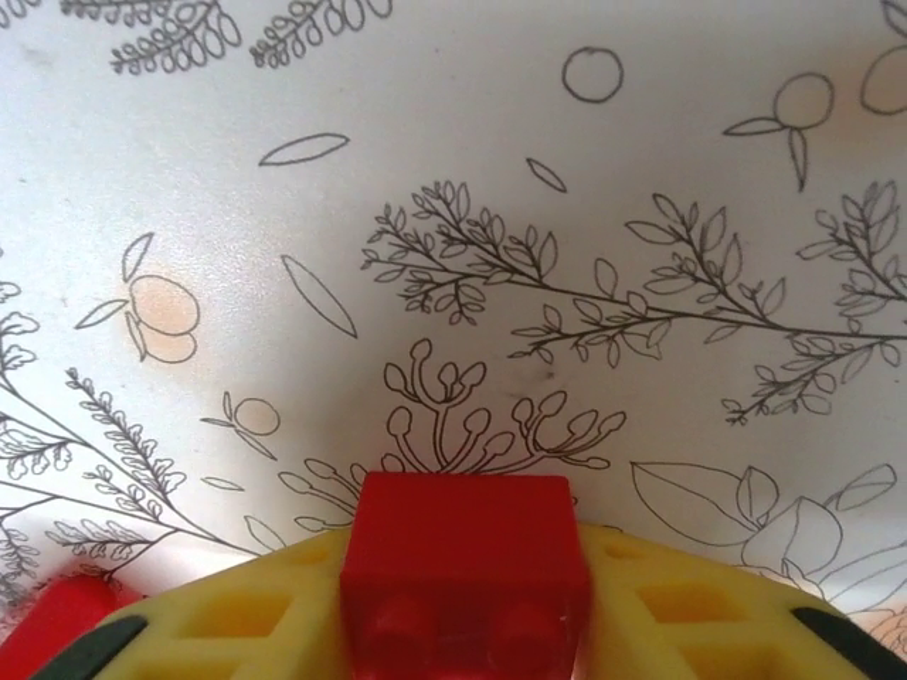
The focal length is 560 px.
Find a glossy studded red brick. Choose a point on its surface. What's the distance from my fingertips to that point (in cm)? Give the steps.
Where the fingertips would meet: pixel (464, 550), depth ≈ 9.3 cm
Glossy studded red brick: pixel (462, 537), depth ≈ 7.6 cm
Ahead = object depth − fingertip depth = 7.6 − 9.3 = -1.7 cm
Right of the fingertips ≈ -0.1 cm
Down from the fingertips ≈ -0.8 cm
Total distance = √(ahead² + right² + down²) = √((-1.7)² + (-0.1)² + (-0.8)²) = 1.9 cm
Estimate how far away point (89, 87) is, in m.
0.061
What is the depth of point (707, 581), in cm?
7.0
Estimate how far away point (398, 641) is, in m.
0.070
